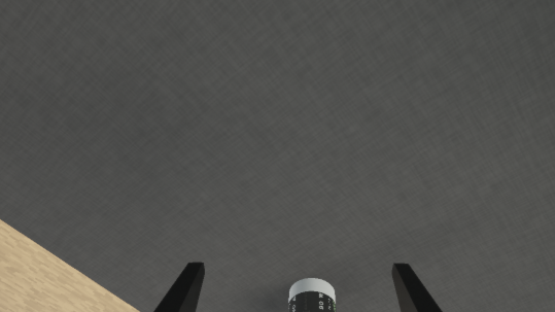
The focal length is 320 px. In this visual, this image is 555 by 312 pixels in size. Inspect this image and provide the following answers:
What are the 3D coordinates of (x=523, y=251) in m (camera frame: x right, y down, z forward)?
(0.220, 0.086, 0.276)

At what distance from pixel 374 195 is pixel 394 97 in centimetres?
8.4

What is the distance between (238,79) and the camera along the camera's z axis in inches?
8.82

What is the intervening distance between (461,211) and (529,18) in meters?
0.15

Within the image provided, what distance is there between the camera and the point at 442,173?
245 millimetres

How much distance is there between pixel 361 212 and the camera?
0.27m

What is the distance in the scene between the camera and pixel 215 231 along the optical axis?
29.4 cm

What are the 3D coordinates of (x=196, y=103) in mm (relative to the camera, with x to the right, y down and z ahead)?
(-59, -38, 235)

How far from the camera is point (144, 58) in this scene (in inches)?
8.77

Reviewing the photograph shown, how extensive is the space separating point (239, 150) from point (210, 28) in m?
0.09

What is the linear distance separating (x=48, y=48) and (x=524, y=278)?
436 millimetres

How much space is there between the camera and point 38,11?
0.705 ft

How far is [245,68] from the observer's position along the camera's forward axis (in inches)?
8.65

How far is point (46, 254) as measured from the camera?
1.51 m

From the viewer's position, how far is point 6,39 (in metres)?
0.23

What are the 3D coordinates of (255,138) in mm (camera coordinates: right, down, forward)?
(-16, -13, 245)
